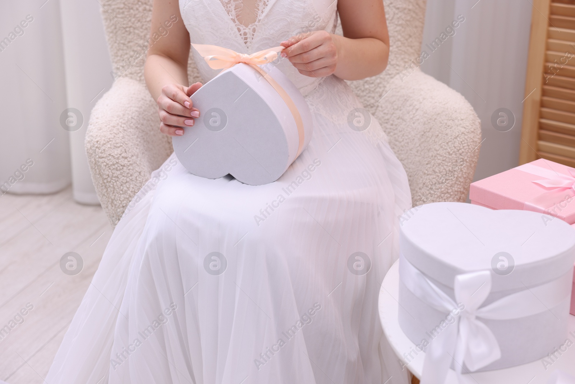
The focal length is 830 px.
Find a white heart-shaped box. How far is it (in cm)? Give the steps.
Position in the image: (243, 127)
Edges: (180, 161), (302, 96)
Span in the image = sqrt((302 - 180)^2 + (161 - 96)^2) = 138 px
Physical span ≈ 20.0 cm
Distance from the camera = focal length * physical span / span in the image = 830 * 20.0 / 138 = 120.3 cm
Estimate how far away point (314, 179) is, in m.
1.235
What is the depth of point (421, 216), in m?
1.062
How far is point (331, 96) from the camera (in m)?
1.421
